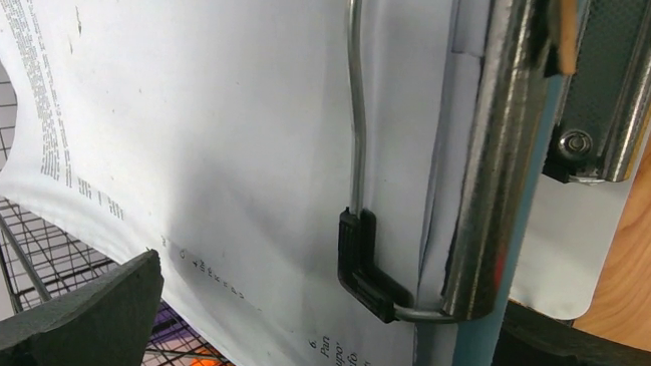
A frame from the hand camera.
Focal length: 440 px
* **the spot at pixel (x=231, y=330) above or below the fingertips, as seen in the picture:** below
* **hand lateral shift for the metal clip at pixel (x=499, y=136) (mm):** right 29
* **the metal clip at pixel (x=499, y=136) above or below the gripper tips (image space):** above
